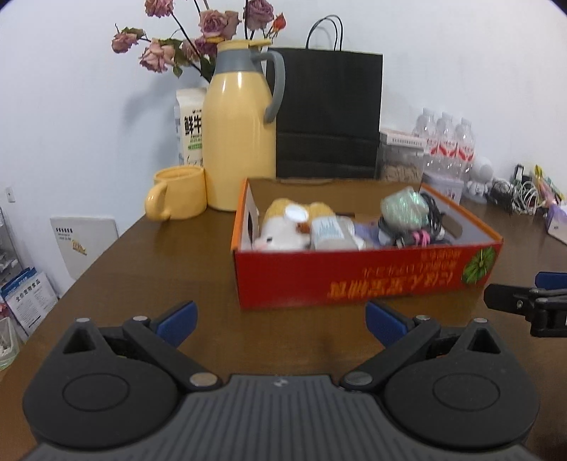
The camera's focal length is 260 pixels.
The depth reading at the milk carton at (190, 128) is 486 mm.
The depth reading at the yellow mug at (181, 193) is 425 mm.
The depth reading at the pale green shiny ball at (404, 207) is 294 mm.
